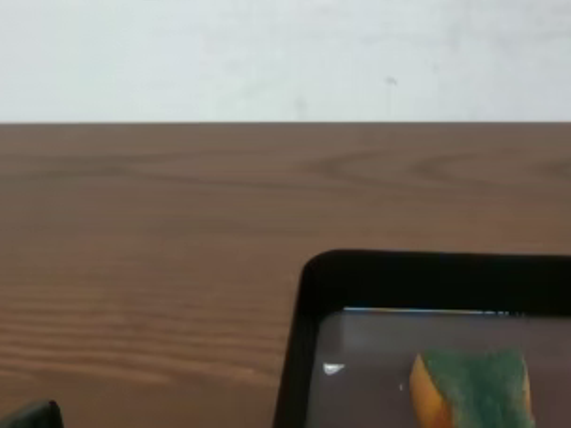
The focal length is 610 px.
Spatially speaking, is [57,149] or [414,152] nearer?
[414,152]

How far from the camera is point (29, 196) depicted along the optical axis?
0.519 m

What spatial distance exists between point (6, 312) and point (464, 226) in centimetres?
31.2

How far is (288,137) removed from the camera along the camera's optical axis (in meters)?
0.589

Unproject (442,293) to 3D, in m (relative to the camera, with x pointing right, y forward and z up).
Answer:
(0.092, 0.352, -0.047)

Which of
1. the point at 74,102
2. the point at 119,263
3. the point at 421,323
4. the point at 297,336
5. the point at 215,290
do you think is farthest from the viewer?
the point at 74,102

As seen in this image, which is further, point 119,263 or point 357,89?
point 357,89

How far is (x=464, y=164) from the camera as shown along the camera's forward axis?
0.522m

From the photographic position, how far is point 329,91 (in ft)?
1.953

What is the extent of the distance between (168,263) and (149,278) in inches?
0.74

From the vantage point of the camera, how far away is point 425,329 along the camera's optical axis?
346mm

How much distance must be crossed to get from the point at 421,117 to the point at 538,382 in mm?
343

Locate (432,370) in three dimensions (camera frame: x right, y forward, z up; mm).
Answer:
(69, 279, -73)

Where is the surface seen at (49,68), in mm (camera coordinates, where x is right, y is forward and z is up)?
(-234, 623, 145)

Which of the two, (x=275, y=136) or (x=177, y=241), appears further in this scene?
(x=275, y=136)

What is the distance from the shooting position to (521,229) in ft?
1.406

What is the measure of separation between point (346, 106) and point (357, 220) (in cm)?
18.4

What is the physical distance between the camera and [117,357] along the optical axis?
34.8 cm

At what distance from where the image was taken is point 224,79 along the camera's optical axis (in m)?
0.605

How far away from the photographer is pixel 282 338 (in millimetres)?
351

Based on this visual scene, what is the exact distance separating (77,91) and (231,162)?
0.654 feet

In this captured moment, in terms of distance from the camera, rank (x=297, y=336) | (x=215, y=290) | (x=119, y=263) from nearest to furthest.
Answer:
(x=297, y=336) < (x=215, y=290) < (x=119, y=263)

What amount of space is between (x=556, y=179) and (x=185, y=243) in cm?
30.3
